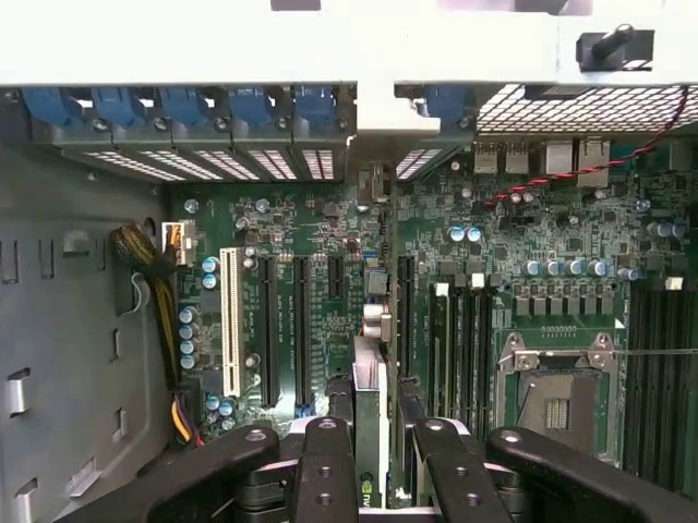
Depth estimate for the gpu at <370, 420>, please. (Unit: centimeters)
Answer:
About 13.1 centimetres
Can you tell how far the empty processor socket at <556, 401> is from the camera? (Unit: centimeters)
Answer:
About 26.3 centimetres
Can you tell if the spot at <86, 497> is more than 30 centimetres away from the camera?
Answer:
Nope
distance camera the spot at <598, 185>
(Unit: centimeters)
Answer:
About 22.8 centimetres
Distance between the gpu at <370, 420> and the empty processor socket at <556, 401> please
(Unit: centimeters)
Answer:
About 18.3 centimetres
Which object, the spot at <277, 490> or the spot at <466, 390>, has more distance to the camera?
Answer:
The spot at <466, 390>
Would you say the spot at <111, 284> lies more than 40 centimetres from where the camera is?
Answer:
Nope
